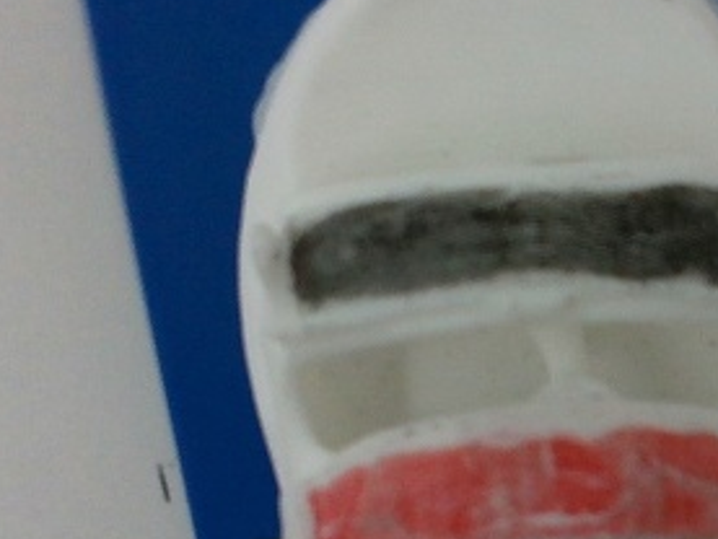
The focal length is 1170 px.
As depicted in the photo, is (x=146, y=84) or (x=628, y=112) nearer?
(x=628, y=112)

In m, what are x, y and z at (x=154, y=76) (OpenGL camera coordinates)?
(-0.026, 0.024, -0.156)

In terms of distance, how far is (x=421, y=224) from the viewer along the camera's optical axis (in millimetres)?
99

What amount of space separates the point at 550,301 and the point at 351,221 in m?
0.018

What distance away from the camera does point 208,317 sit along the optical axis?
0.536 ft

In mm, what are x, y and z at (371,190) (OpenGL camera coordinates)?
(1, 7, -100)

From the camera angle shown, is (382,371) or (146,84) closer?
(382,371)

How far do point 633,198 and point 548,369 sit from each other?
0.016 meters

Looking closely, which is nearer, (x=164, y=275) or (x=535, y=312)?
(x=535, y=312)

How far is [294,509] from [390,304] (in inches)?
0.77

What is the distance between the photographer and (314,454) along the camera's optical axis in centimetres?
10.1

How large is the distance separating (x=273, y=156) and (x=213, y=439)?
0.236 feet

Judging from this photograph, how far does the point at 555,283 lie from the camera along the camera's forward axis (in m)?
0.097

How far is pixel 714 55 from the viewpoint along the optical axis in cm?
10.2

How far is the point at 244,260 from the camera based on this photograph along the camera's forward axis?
4.17 inches

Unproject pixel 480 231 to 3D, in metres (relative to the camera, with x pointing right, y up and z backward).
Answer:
(0.010, 0.003, -0.098)

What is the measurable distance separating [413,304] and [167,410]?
7.7cm

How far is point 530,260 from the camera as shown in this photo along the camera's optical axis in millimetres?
97

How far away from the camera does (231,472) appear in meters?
0.168

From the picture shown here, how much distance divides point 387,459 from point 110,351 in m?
0.080

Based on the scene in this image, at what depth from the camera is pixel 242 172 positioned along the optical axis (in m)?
0.158
